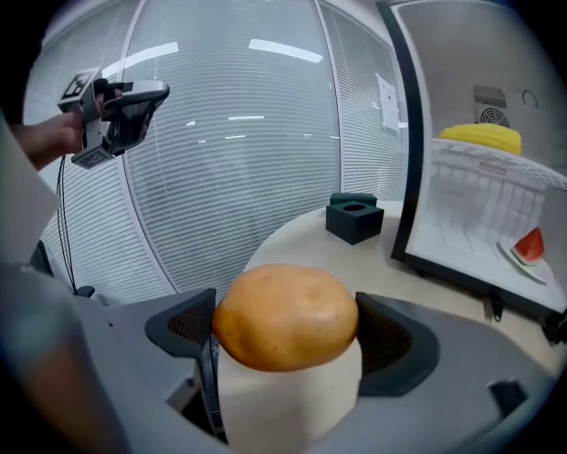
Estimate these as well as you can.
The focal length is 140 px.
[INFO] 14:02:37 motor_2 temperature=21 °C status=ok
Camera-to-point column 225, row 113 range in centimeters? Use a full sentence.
The z-distance from the camera to point column 225, row 113 is 46.2cm.

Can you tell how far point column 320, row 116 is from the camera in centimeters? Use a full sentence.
The scene depth at point column 320, row 116 is 62.3cm.

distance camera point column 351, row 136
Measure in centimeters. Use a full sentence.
Point column 351, row 136 has a depth from the camera of 72.6cm.

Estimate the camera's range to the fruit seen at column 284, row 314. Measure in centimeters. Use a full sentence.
From the lens, the fruit seen at column 284, row 314 is about 5.2cm away.

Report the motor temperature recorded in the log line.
The recorded motor temperature is 21 °C.

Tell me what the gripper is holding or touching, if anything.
The gripper is holding a brownish-yellow potato between its two jaws.

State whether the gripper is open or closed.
Partly open, closed around an object

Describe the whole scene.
A gripper holds a potato above a pale, curved table in a room with glass partitions and blinds. On the right is an open, fridge-like white compartment with a yellow corn cob on top of a clear bin and a red watermelon slice on a plate. A dark box sits on the table, and at the left a hand holds another handheld device with cables hanging from it.

